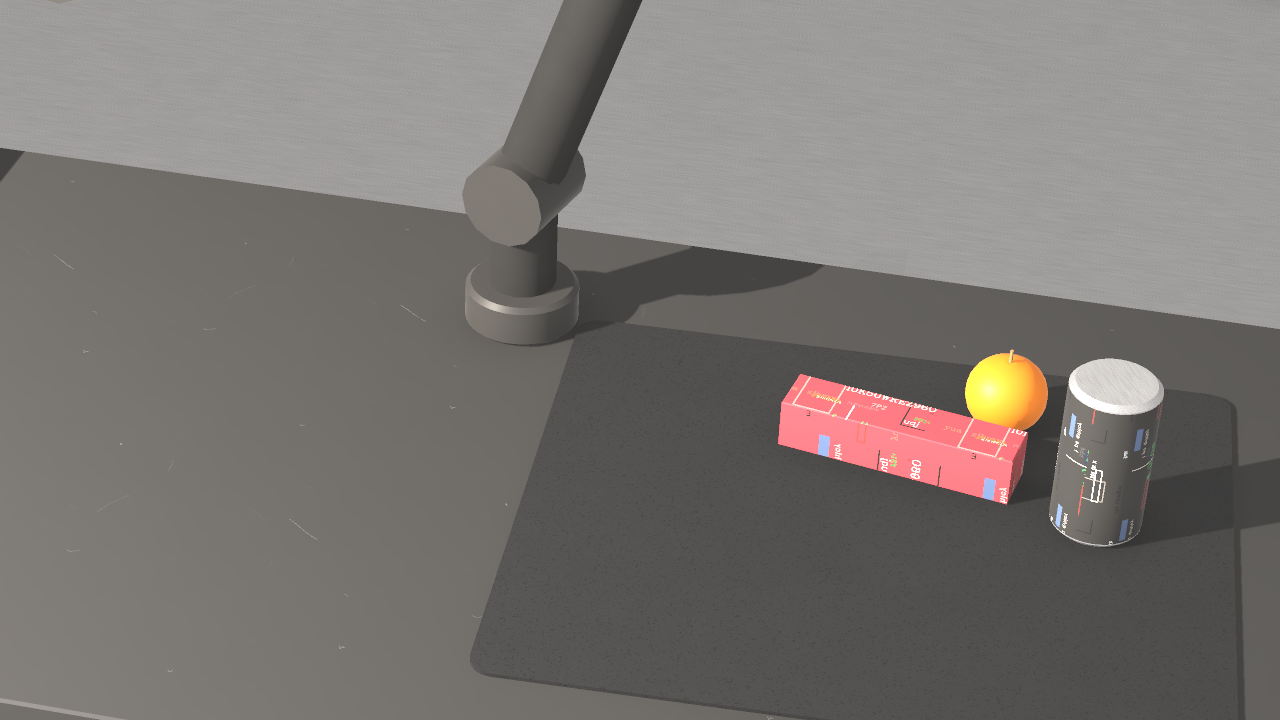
Operator: How far is the box at (903, 438) away from the can at (1106, 452)?
Robot: 0.16 meters
Operator: Give the depth of the can at (1106, 452) relative to the camera.
Robot: 1.96 meters
Operator: How far back from the lens is the box at (903, 438)?
Robot: 2.06 meters
Operator: The spot at (521, 294) is less than 4.5 meters from camera, true?
Robot: yep
Operator: Please estimate how far the spot at (1090, 531) lies from the spot at (915, 416).
Robot: 0.16 meters
Operator: depth of the spot at (1122, 389)
Robot: 1.96 meters
Operator: How far from the camera would you say the spot at (626, 56) is?
Robot: 4.33 meters
Operator: Roughly how far is the spot at (1122, 389) from the spot at (1043, 400) in the actual scene?
Robot: 0.15 meters
